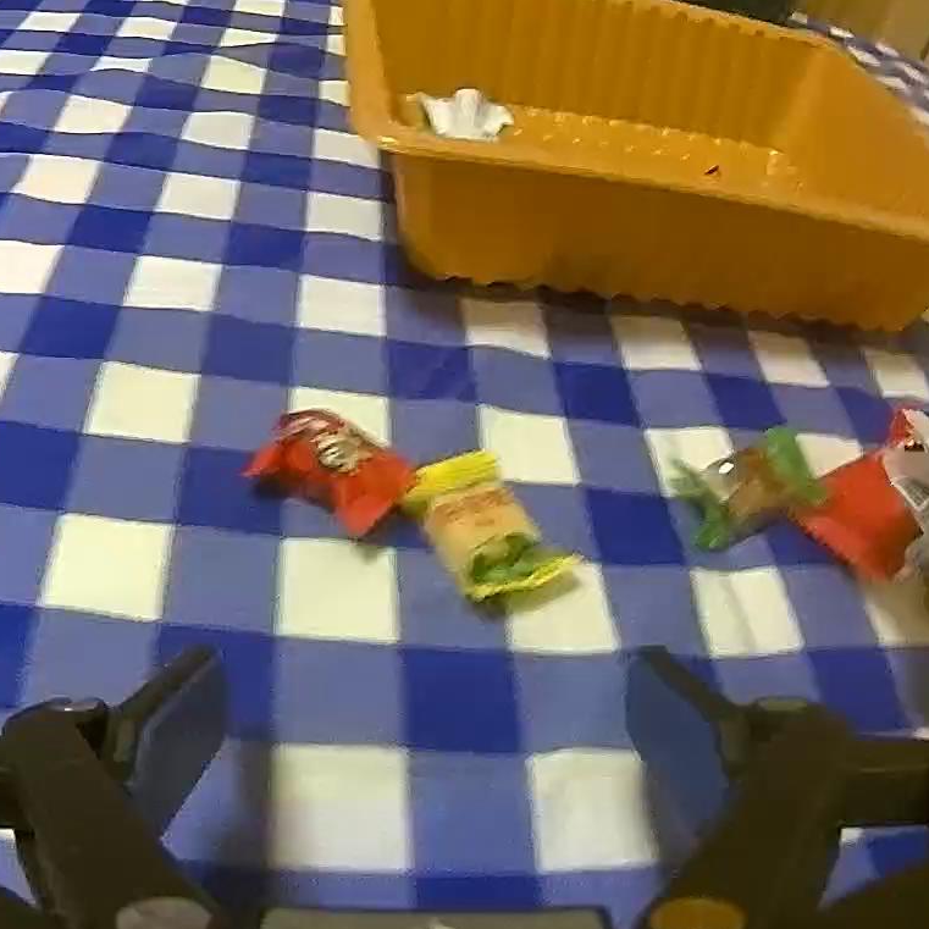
<question>If the red candy @ <316, 457> were pushed a little toward the left edge of the frame, would it get farther from the centre?</question>
<answer>yes</answer>
<question>Which way, right or left, is the wrong direction to pan the camera to centre the red candy @ <316, 457>?</question>
<answer>right</answer>
<question>If the photo were rotated a quarter turn counterclockwise, would the orange tray @ <614, 182> end up nearer the bottom or top?</question>
<answer>top</answer>
